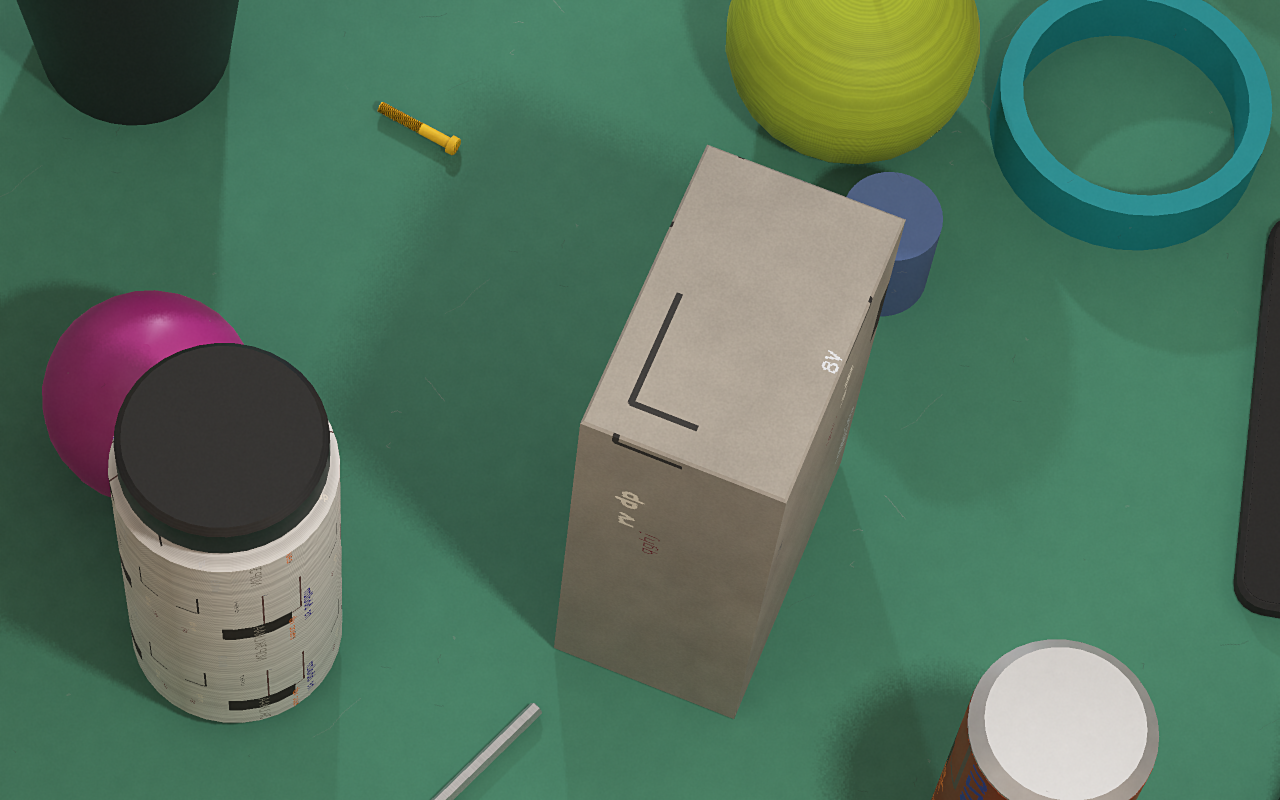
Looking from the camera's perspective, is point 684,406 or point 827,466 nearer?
point 684,406

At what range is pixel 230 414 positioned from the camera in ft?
3.419

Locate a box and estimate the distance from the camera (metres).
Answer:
(720, 428), 1.026 metres

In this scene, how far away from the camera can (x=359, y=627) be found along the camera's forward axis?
1.170m

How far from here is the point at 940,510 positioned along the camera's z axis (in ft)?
3.938

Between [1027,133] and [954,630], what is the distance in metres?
0.172

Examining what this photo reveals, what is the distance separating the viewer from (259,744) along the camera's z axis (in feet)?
3.774

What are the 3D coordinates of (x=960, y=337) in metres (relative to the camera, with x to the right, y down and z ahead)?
(0.105, -0.020, 1.228)

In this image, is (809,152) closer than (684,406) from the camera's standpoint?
No

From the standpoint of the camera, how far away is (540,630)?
1.173 metres

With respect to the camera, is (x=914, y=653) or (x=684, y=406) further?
(x=914, y=653)

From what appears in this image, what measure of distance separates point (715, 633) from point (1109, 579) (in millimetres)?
151

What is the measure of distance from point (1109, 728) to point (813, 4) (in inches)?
11.16

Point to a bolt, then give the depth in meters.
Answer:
[421, 128], 1.244 meters

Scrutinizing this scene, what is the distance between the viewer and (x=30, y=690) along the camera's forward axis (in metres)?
1.153

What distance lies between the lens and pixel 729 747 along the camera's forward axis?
1160 millimetres

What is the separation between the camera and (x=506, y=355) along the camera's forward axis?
1215 millimetres

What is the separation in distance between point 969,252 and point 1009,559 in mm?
111

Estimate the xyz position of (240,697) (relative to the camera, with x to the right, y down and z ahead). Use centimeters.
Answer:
(-12.0, 9.0, 112.8)
